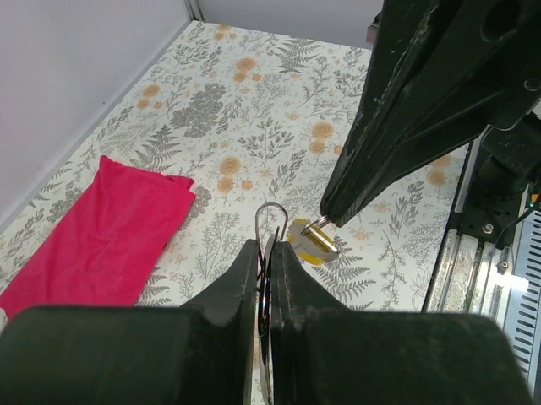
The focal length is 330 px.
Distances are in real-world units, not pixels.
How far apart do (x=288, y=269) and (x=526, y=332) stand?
45.2 cm

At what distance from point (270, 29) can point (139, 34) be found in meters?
0.312

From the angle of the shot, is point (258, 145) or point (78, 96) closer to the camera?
point (258, 145)

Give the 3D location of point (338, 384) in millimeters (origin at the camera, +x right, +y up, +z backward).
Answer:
(6, -16, -29)

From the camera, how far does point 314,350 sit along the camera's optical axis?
0.032 m

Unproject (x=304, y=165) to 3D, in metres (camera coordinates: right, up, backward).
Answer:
(0.056, 0.072, -0.574)

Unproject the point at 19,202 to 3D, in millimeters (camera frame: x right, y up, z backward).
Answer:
(-492, 8, -630)

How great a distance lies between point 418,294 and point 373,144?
39.6 cm

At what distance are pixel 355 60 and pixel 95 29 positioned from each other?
541mm

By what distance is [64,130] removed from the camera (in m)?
0.679

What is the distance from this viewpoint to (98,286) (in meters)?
0.495

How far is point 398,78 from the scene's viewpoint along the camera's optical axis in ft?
0.334

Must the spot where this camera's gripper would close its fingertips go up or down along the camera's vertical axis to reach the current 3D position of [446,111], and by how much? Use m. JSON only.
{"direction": "up", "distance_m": 0.053}

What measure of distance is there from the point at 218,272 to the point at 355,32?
0.597 m

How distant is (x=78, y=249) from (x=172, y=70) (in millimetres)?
458

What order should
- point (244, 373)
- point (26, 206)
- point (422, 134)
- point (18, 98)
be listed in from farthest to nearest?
point (26, 206) → point (18, 98) → point (422, 134) → point (244, 373)

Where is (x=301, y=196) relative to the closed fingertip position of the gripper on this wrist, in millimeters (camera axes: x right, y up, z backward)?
(51, 37, -397)

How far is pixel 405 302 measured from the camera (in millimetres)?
441

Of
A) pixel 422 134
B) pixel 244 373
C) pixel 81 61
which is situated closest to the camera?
pixel 244 373

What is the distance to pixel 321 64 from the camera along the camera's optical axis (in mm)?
698

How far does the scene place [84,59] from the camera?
666 mm

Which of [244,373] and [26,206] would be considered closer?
[244,373]

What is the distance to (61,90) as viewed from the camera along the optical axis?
0.645 meters

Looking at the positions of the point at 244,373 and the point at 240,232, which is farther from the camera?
the point at 240,232

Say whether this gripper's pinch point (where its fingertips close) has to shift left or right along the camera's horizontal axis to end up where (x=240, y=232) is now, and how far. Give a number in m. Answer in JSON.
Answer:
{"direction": "left", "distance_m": 0.048}

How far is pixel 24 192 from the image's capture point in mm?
637

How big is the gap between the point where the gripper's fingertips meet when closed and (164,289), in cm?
40.0
